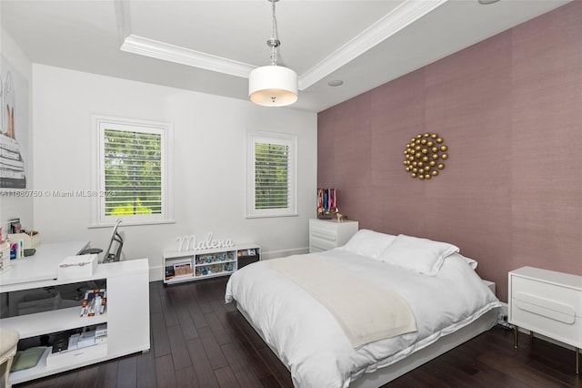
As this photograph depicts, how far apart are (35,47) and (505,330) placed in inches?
217

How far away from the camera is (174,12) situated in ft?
8.38

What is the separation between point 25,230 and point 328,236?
375cm

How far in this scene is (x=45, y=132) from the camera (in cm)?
330

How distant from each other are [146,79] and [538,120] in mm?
4451

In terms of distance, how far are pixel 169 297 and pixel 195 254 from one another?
0.71m

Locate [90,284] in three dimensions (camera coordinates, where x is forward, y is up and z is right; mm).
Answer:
(3080, -1013, -2244)

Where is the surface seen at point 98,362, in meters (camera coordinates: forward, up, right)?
(2.14, -1.30, -1.49)

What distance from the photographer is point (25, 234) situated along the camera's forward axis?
2.54 metres

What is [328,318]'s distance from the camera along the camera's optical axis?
1.80 m

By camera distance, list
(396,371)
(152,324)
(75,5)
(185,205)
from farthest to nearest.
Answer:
1. (185,205)
2. (152,324)
3. (75,5)
4. (396,371)

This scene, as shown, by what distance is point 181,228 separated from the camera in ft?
13.5

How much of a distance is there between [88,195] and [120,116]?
3.67ft

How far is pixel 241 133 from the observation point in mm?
4562

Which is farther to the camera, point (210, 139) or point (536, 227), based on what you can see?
point (210, 139)

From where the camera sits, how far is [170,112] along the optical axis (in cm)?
401

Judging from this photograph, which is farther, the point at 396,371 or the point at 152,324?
the point at 152,324

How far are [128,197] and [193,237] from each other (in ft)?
3.42

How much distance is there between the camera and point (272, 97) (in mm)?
2365

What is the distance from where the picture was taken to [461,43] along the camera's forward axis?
2.88 m

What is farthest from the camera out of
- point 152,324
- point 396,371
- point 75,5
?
point 152,324

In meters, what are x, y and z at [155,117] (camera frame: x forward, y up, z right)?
(3.93, 1.08, -1.93)
